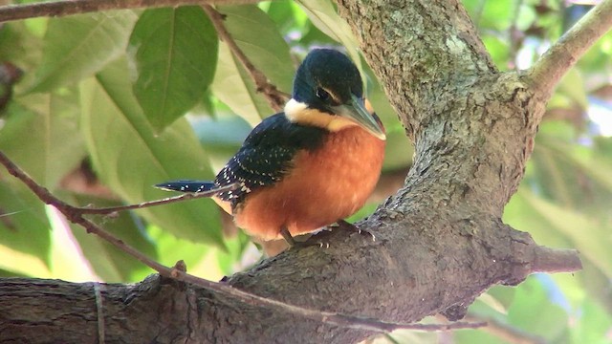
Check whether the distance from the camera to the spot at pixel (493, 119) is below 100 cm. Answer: yep
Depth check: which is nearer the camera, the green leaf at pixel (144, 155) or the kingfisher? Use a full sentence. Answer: Between the kingfisher and the green leaf at pixel (144, 155), the nearer to the camera turns out to be the kingfisher.
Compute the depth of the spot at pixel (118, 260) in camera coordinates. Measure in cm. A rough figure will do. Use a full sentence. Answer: The spot at pixel (118, 260) appears at a camera distance of 70 cm.
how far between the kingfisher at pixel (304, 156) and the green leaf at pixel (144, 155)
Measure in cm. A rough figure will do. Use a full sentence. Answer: The vector from the kingfisher at pixel (304, 156) to the green leaf at pixel (144, 155) has a length of 13 cm.
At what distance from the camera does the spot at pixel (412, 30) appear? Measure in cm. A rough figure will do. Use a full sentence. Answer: From where the picture was taken, the spot at pixel (412, 30) is about 62 cm away.
